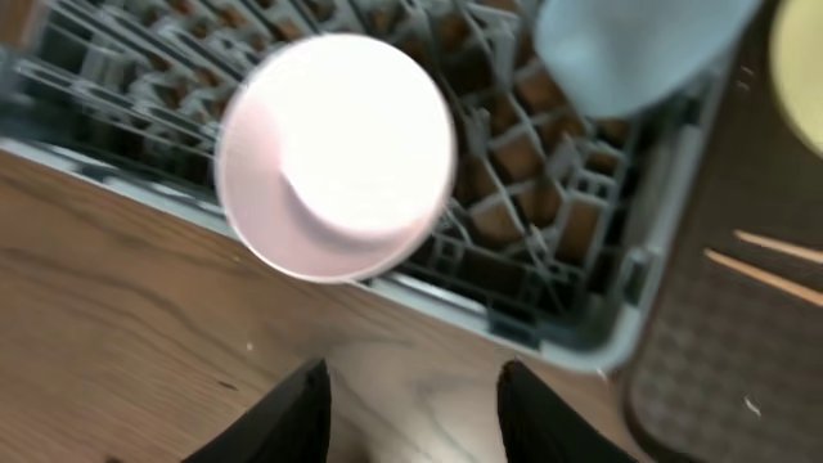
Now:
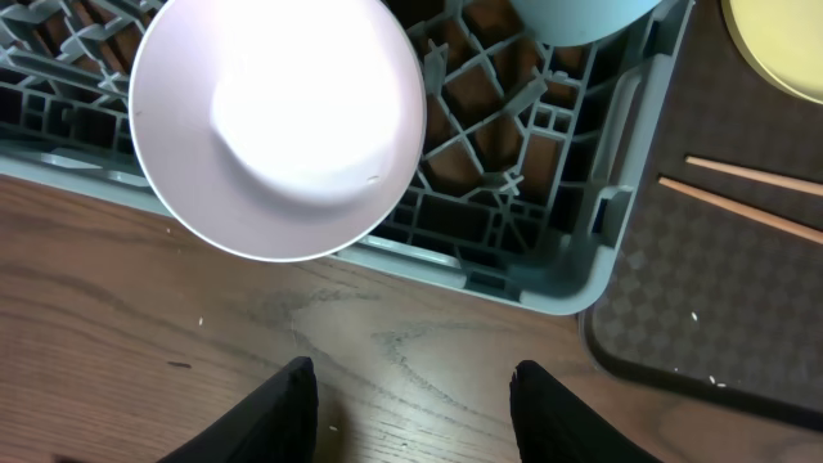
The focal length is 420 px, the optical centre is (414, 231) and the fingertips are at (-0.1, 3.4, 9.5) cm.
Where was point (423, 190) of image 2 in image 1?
[464, 243]
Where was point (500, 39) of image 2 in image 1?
[544, 110]
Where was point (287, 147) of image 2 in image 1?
[340, 189]
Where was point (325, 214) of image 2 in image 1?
[364, 246]
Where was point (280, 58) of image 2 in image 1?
[343, 118]
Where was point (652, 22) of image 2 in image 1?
[687, 100]
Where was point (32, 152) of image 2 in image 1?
[145, 180]
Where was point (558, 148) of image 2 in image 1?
[598, 213]
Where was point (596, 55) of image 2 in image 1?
[640, 131]
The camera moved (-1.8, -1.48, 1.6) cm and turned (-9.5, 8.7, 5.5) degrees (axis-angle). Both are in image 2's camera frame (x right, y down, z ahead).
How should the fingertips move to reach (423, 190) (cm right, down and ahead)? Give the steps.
Match in image 1: (464, 243)
Lens distortion: small
With the camera's turn undone = (464, 243) rotated by (9.5, -8.7, -5.5) degrees = (398, 171)
Parallax in x = 398 - 423 = -25 px
Pixels from centre = 398 - 414 = -16 px
Depth = (focal length · move right - pixels from centre · move ahead) / parallax = (420 · (-1.8) - (-16) · 1.6) / (-25) = (-756 - (-25.6)) / (-25) = -730.4 / (-25) = 29.2 cm
Right of the camera = (x - centre x) · depth / focal length = (423 - 414) · 29.2 / 420 = 0.6 cm
Down from the camera = (y - centre y) · depth / focal length = (190 - 231) · 29.2 / 420 = -2.9 cm
From the fingertips = (right, down, depth) - fingertips = (0.6, -2.9, 29.2) - (-0.1, 3.4, 9.5) = (0.7, -6.3, 19.7) cm
If I closed now, would that point be between the fingertips? no
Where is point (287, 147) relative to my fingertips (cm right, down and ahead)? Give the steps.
Match in image 1: (340, 189)
Lens distortion: small
With the camera's turn undone = (340, 189) rotated by (9.5, -8.7, -5.5) degrees = (261, 125)
Parallax in x = 261 - 287 = -26 px
Pixels from centre = 261 - 414 = -153 px
Depth = (focal length · move right - pixels from centre · move ahead) / parallax = (420 · (-1.8) - (-153) · 1.6) / (-26) = (-756 - (-244.8)) / (-26) = -511.2 / (-26) = 19.7 cm
Right of the camera = (x - centre x) · depth / focal length = (287 - 414) · 19.7 / 420 = -6.0 cm
Down from the camera = (y - centre y) · depth / focal length = (147 - 231) · 19.7 / 420 = -3.9 cm
From the fingertips = (right, down, depth) - fingertips = (-6.0, -3.9, 19.7) - (-0.1, 3.4, 9.5) = (-5.9, -7.3, 10.2) cm
If I closed now, would that point be between the fingertips? no
